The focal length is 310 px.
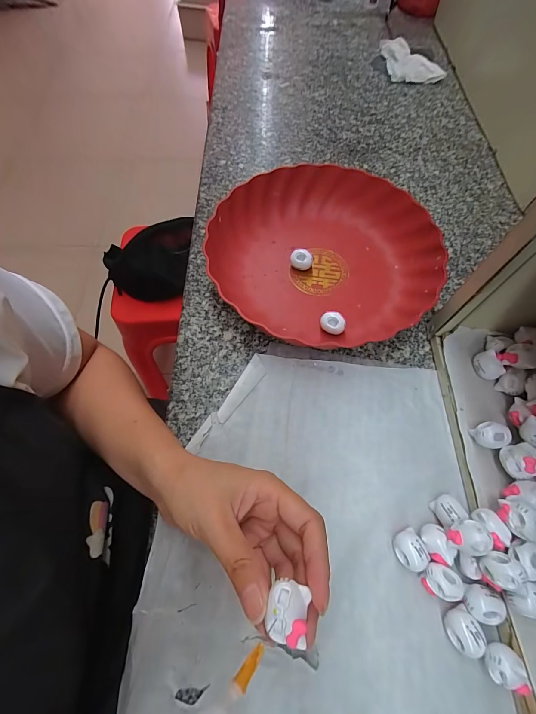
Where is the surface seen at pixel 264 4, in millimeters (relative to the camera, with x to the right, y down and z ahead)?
(-8, -826, 720)

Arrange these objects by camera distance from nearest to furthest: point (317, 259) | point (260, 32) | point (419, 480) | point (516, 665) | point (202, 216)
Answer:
point (516, 665), point (419, 480), point (317, 259), point (202, 216), point (260, 32)

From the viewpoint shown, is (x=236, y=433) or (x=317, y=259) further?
(x=317, y=259)

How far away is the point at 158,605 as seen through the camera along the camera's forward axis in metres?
0.223

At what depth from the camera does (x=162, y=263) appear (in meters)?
0.640

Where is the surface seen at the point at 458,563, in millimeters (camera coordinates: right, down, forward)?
(140, 152, 227)

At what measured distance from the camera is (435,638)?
8.51 inches

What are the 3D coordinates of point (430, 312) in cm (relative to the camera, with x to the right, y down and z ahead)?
(17.7, -4.8, 33.6)

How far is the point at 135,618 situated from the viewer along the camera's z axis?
0.220m

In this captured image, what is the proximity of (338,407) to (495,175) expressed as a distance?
1.439 ft

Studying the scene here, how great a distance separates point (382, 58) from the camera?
593 millimetres

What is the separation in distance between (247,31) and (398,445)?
3.008 ft

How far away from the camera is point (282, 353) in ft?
1.030

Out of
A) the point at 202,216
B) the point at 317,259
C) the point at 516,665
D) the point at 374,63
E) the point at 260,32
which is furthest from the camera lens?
the point at 260,32

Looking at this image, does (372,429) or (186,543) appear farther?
(372,429)

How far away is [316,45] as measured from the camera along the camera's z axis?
641 mm

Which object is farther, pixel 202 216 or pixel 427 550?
pixel 202 216

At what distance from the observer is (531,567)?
20.7 cm

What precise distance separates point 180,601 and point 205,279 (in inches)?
11.83

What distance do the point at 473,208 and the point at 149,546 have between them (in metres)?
0.537

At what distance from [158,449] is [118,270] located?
55.3cm

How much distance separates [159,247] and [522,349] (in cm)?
60.4

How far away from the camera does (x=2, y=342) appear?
0.596 ft
